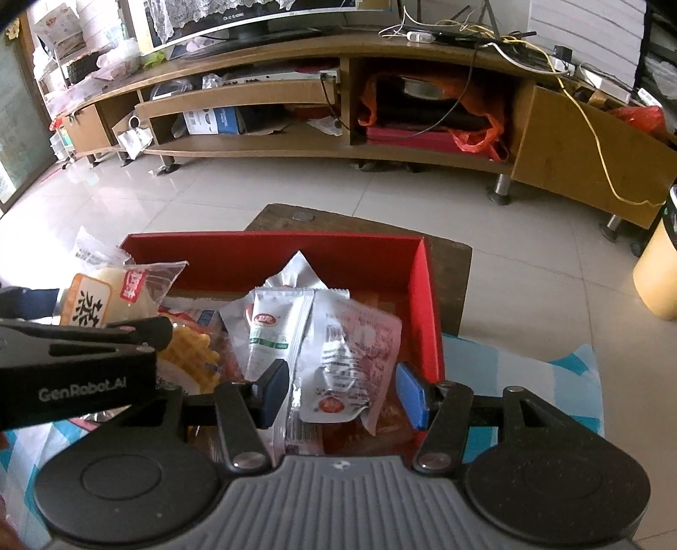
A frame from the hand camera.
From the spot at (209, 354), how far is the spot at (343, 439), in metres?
0.105 metres
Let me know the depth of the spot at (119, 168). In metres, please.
1.082 metres
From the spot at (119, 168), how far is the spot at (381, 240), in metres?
1.433 metres
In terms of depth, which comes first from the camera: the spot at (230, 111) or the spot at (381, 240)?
The spot at (381, 240)
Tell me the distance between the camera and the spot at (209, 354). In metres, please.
0.200 metres
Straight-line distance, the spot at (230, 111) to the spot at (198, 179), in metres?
0.256 metres
